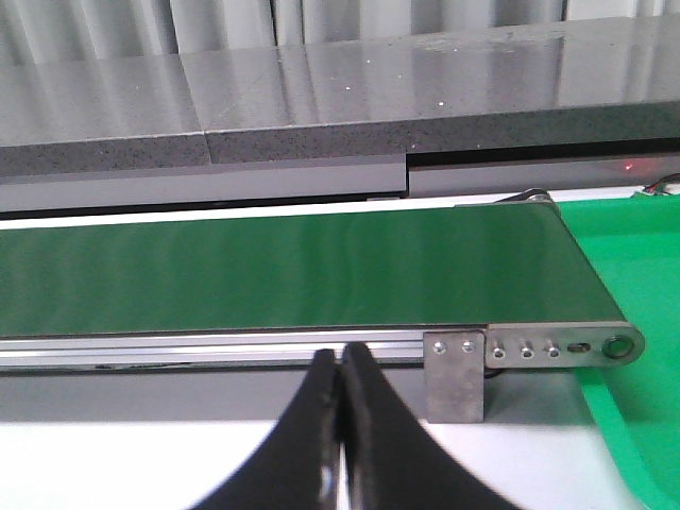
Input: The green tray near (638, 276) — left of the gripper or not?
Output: no
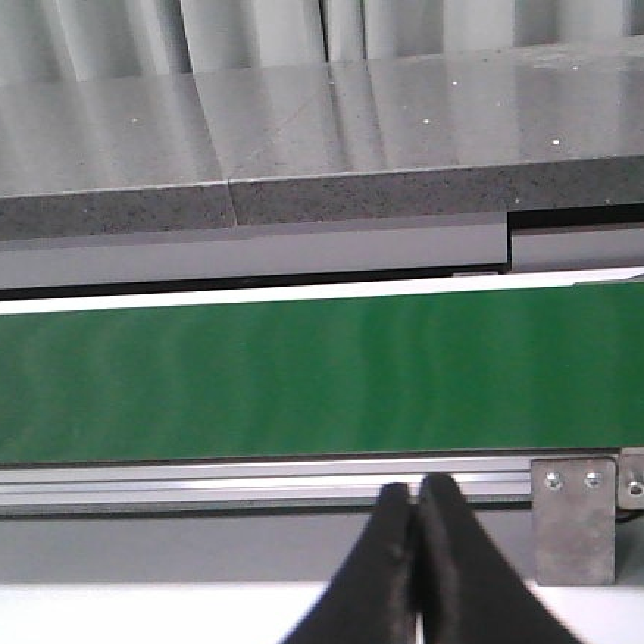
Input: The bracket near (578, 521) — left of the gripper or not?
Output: no
